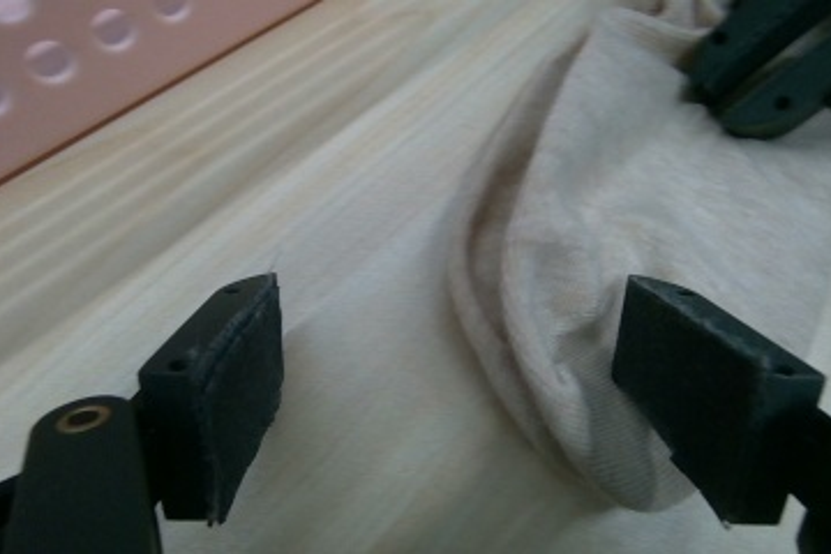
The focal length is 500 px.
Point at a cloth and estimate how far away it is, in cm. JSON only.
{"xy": [619, 190], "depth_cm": 11.1}
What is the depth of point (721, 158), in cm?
13.0
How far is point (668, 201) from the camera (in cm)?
11.0
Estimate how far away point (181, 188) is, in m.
0.12
